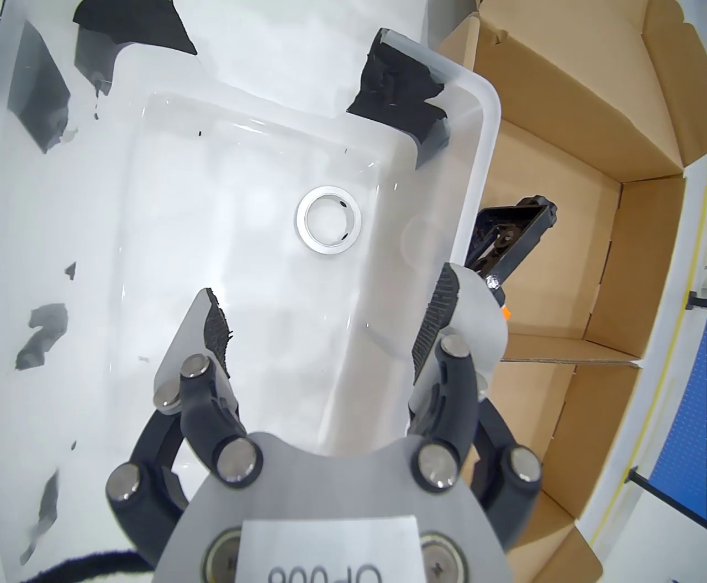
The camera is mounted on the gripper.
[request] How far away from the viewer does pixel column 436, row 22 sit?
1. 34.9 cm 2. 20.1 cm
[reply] 2
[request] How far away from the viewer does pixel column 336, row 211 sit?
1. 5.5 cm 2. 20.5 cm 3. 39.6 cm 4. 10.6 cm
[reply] 2
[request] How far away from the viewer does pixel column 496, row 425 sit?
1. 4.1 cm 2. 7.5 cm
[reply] 2
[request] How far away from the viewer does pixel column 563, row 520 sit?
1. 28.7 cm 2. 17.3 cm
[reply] 1
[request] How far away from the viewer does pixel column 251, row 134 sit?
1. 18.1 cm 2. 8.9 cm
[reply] 1
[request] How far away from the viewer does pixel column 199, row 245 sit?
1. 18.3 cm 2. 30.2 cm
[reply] 1
